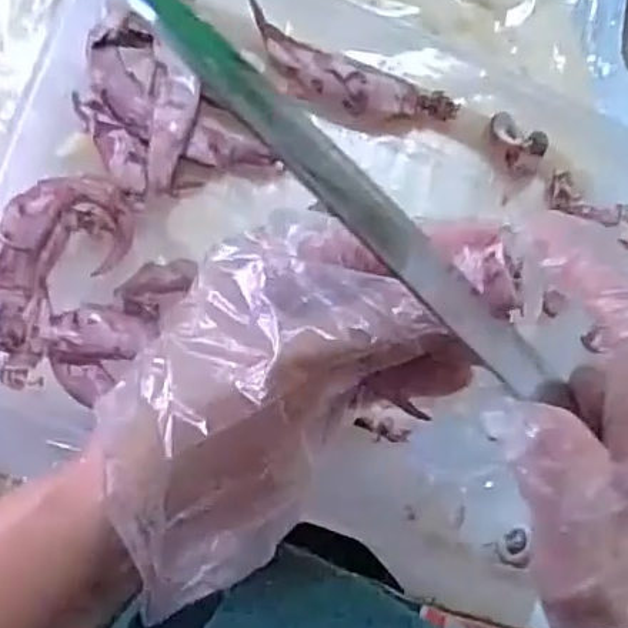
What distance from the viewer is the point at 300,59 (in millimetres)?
400

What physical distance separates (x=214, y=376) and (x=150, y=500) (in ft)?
0.132

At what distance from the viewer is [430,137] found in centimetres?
41.0

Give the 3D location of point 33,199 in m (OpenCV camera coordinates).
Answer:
(-0.117, -0.046, 0.380)

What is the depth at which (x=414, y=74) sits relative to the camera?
0.408 metres

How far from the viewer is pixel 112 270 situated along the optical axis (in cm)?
39.8

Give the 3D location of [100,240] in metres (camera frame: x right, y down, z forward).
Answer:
(-0.093, -0.030, 0.394)

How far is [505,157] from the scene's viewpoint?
15.97 inches

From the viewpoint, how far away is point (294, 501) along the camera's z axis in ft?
0.874

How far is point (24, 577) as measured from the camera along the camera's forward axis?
0.859ft

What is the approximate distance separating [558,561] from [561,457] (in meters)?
0.032

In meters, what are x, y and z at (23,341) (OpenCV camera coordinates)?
(-0.122, 0.014, 0.373)

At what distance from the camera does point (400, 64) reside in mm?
411

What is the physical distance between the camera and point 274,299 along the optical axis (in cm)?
25.6

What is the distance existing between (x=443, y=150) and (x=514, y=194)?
40 mm
